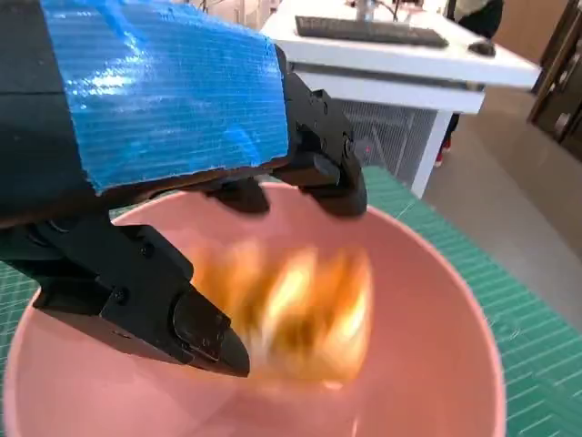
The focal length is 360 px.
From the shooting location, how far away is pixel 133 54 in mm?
57

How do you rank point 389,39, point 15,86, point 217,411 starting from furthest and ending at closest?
point 389,39, point 217,411, point 15,86

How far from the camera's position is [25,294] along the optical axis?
265mm

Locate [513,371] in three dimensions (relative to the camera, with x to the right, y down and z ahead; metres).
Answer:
(0.153, 0.103, 0.242)

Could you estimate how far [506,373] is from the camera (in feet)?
0.79

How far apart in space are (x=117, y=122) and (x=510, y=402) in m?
0.27

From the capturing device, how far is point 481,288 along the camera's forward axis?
1.005 ft

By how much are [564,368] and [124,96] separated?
0.32 meters

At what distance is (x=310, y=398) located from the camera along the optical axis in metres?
0.21

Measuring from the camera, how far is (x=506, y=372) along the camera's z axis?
0.791 feet

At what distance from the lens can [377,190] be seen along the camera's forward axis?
432mm

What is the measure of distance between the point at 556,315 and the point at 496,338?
0.225 ft

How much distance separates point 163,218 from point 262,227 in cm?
6.4

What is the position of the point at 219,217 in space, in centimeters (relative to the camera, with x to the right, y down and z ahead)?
(-4.5, -0.2, 23.0)

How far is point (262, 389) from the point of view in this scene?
0.702 ft

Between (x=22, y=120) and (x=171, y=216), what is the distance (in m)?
0.17

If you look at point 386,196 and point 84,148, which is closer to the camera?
point 84,148

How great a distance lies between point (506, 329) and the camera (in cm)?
27.2

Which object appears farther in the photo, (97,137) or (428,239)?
(428,239)

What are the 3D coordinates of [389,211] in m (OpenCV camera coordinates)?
(0.110, -0.010, 0.394)

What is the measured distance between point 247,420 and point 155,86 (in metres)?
0.19

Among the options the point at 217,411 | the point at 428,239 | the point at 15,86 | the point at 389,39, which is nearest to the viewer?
the point at 15,86

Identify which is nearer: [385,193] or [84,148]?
[84,148]
